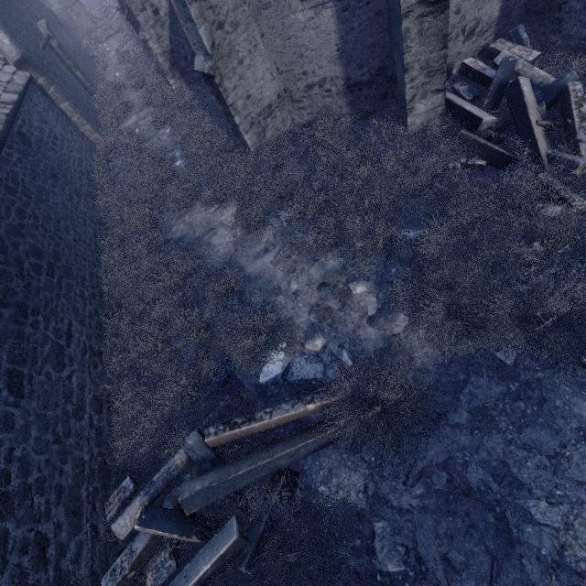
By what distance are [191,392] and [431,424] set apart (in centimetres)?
322

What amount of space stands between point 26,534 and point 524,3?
1099cm

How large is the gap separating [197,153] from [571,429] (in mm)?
9168

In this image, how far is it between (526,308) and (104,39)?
3476 cm

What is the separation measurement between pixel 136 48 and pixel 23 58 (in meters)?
12.4

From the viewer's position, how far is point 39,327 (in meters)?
4.62

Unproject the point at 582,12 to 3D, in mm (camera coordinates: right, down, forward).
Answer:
(4663, -4516, 4715)

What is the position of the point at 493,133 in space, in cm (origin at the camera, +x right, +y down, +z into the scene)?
(329, -263, 482)

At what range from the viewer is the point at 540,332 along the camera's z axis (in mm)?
3311

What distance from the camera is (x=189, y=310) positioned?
16.9 feet

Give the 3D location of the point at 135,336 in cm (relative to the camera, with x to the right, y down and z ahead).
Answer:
(-292, 81, 545)

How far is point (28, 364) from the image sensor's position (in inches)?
162

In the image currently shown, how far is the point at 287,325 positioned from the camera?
4348 mm

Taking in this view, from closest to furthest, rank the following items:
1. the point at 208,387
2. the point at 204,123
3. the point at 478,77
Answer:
the point at 208,387 < the point at 478,77 < the point at 204,123

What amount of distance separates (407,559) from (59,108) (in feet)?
50.5

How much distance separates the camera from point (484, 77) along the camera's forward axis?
5.16 metres

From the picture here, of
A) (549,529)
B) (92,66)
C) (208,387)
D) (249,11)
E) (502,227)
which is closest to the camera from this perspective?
(549,529)

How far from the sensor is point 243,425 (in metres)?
3.62

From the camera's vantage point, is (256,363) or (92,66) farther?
(92,66)

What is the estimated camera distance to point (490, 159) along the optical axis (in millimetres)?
4711

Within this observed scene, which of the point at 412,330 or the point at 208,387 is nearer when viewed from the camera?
the point at 412,330

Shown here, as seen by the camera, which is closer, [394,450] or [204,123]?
[394,450]

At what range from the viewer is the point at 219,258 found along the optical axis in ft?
20.1
